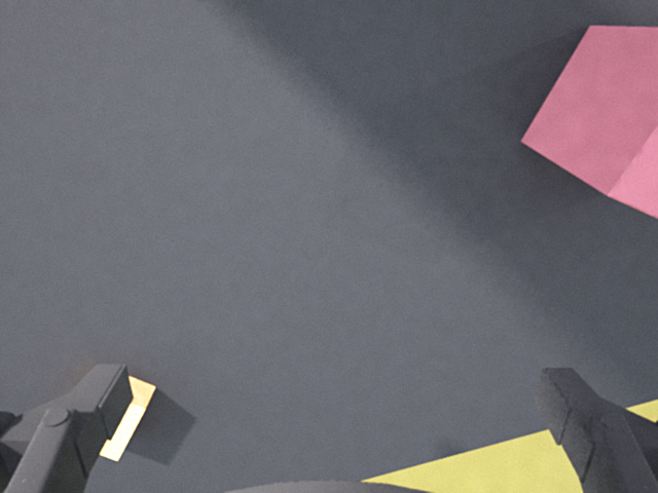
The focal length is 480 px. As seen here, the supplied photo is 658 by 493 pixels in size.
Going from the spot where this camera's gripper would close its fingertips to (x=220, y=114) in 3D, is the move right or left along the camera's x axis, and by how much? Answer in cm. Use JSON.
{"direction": "left", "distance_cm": 4.1}

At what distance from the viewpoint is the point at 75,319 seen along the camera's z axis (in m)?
0.21

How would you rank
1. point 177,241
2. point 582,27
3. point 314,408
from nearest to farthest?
point 582,27
point 177,241
point 314,408

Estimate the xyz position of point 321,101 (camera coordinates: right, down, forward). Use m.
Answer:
(-0.003, -0.052, 0.171)

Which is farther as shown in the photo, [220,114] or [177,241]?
[177,241]

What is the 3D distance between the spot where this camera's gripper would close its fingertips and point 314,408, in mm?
124

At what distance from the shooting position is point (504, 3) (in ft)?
0.52

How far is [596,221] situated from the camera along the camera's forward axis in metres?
0.19

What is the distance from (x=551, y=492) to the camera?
1.874 ft

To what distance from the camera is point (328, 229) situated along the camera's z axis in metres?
0.19

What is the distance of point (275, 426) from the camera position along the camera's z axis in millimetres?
240

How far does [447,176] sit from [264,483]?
7.49 inches

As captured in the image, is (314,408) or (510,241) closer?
(510,241)

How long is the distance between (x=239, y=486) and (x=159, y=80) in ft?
0.69

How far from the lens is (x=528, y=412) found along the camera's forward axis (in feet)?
0.78

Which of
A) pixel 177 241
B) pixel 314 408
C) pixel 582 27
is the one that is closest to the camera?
pixel 582 27

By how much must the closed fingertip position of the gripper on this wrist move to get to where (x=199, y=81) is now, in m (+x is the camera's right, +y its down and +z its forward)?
(-0.047, -0.093, 0.048)

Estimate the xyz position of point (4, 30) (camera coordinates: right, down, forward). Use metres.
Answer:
(-0.110, -0.073, 0.161)

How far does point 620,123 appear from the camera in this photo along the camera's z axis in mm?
128

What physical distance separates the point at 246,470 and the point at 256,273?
0.396 feet

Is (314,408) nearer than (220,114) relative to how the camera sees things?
No

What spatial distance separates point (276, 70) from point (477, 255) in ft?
0.36

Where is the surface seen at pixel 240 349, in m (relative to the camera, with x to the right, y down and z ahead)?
(-0.041, 0.048, 0.219)

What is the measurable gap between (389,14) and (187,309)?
14.3 cm

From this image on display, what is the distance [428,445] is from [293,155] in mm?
165

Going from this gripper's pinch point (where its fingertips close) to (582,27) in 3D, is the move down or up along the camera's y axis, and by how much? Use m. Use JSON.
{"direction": "up", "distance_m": 0.109}

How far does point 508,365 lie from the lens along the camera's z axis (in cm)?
22.4
